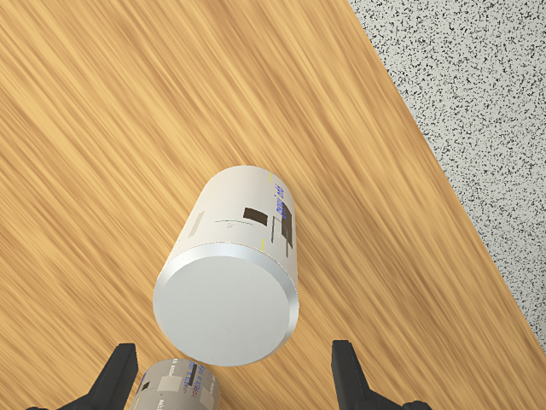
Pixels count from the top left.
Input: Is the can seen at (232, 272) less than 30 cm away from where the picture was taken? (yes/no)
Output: Yes.
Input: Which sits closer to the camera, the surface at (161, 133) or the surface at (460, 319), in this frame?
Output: The surface at (161, 133).
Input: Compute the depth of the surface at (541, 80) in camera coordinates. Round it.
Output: Around 28 cm.
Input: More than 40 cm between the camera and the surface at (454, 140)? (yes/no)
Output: No.
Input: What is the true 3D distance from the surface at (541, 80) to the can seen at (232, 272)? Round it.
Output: Around 23 cm.
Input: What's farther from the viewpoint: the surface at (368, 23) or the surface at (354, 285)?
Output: The surface at (354, 285).
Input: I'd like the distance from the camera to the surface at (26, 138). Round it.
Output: Around 30 cm.
